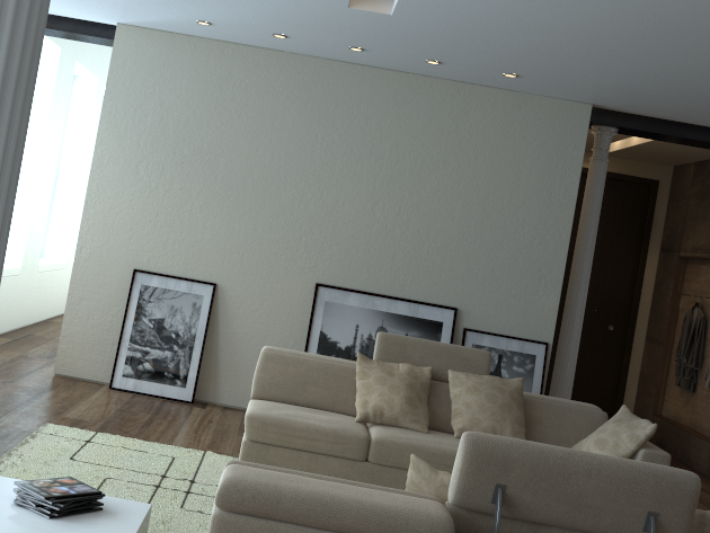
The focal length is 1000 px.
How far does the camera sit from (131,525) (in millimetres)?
4148

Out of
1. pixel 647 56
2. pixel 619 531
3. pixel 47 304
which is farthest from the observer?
pixel 47 304

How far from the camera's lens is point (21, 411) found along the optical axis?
6646 mm

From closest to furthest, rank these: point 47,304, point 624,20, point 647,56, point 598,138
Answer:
point 624,20
point 647,56
point 598,138
point 47,304

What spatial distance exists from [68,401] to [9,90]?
637 cm

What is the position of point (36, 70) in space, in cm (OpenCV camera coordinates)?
(-43, -26, 130)

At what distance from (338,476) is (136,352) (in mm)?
2648

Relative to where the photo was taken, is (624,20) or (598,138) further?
(598,138)

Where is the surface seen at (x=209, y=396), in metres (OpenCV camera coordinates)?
(-1.21, 1.07, 8.29)

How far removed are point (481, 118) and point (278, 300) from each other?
226cm

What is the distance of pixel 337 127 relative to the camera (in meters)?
8.29

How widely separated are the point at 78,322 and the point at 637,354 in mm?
6338

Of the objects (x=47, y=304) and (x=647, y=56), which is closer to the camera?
(x=647, y=56)

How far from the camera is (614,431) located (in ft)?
21.1

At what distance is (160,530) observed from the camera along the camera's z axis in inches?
185

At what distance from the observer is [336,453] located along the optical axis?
6.14m

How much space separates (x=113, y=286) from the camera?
27.0ft

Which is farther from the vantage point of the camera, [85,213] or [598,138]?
[598,138]

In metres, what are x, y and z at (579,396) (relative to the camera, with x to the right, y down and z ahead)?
(2.50, 1.44, 11.54)

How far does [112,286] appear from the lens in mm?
8222

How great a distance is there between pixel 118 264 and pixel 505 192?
3.27 metres

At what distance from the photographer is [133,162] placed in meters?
8.20

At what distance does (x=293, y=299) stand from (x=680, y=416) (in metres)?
4.52
